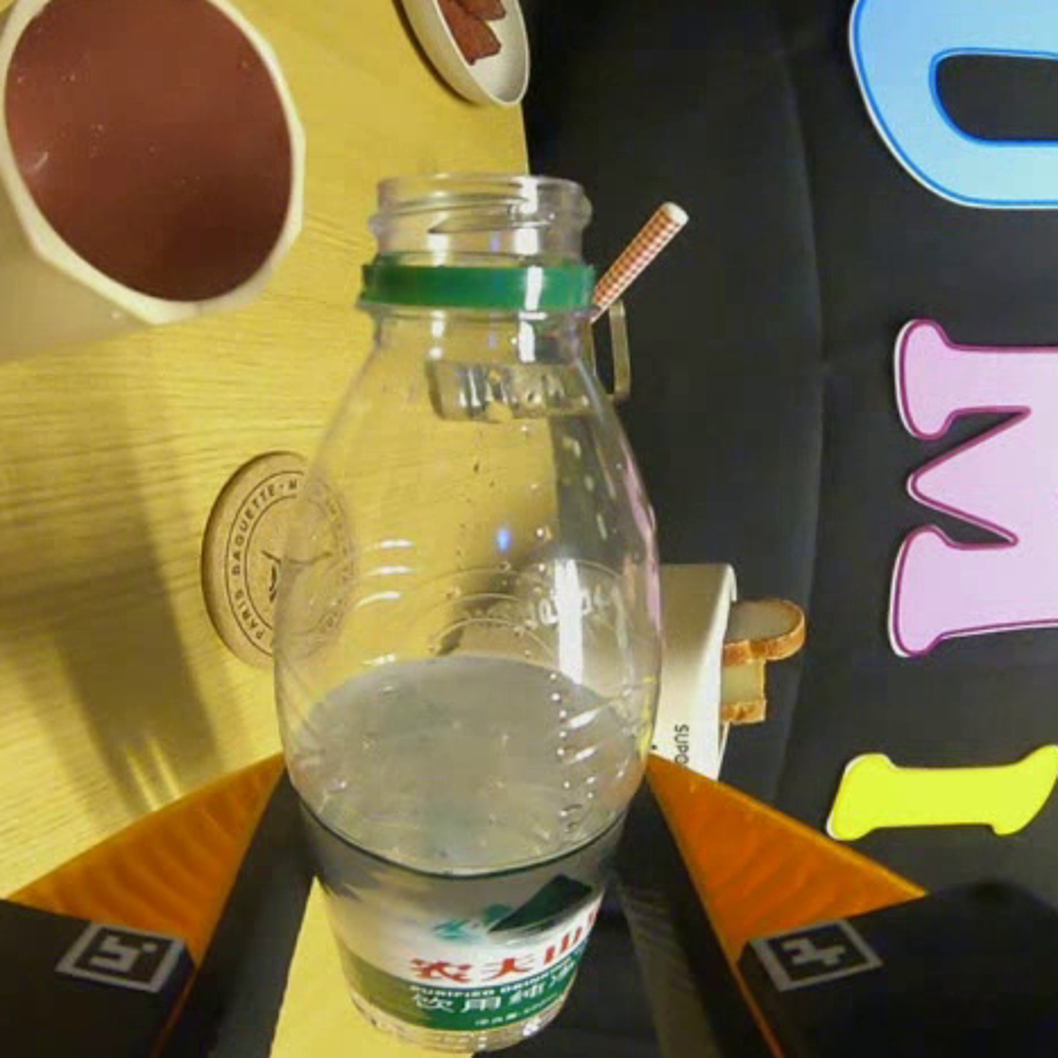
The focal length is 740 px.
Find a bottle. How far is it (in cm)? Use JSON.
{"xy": [467, 649], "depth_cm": 9.5}
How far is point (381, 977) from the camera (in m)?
0.112
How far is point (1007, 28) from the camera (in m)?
0.446
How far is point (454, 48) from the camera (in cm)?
44.9
